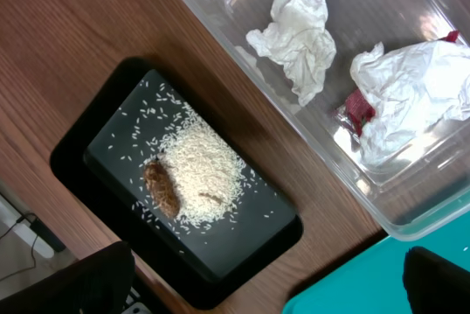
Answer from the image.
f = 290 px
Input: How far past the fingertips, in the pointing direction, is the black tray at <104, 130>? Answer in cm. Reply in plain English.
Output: Along the tool axis, the black tray at <104, 130> sits beyond the tool tip by 26.2 cm.
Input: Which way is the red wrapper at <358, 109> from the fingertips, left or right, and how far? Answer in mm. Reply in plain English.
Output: The left-right offset of the red wrapper at <358, 109> with respect to the end effector is 86 mm to the right.
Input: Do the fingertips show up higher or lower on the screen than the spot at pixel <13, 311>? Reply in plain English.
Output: In the image, the fingertips appear higher than the spot at pixel <13, 311>.
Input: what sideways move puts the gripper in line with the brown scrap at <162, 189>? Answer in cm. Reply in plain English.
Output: For the fingers to line up with the brown scrap at <162, 189>, the hand should shift 13.1 cm to the left.
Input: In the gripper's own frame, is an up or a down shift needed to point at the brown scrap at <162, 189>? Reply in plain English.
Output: In the tool frame, pointing straight at the brown scrap at <162, 189> requires the gripper to move down.
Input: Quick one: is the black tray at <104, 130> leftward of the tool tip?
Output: yep
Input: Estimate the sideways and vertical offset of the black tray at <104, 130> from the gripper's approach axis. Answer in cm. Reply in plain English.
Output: The sideways and vertical offset from the gripper's axis to the black tray at <104, 130> is 20.9 cm to the left and 5.4 cm down.
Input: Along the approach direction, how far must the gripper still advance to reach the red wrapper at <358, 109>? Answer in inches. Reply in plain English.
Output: Looking down the gripper's axis, the fingertips are behind the red wrapper at <358, 109> by 7.8 in.
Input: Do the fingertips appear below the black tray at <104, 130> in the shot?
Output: Yep.
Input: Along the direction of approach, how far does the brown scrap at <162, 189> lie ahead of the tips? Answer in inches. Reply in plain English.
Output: Along the gripper's pointing direction, the brown scrap at <162, 189> lies ahead of the fingertips by 8.7 in.
